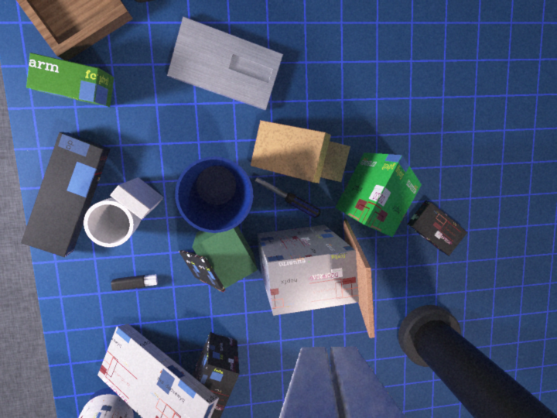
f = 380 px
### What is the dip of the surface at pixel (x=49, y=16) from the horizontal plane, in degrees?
1°.

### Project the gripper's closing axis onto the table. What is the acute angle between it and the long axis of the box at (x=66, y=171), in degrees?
66°.

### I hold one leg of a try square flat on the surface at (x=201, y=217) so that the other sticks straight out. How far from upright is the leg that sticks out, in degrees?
83°.

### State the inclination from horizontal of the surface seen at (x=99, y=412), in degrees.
90°.

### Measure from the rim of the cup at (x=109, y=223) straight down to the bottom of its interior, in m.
0.062 m.

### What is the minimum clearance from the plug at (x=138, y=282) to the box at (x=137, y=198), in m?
0.090 m.

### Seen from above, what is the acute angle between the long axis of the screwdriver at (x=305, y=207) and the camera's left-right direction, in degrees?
30°.

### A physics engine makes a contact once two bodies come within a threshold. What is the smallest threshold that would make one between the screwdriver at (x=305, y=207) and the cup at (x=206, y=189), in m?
0.020 m.

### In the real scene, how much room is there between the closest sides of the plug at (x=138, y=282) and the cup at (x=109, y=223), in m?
0.060 m.

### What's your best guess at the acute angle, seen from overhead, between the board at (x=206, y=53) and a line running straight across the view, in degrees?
18°.

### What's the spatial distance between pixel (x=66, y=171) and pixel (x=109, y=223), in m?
0.078 m.

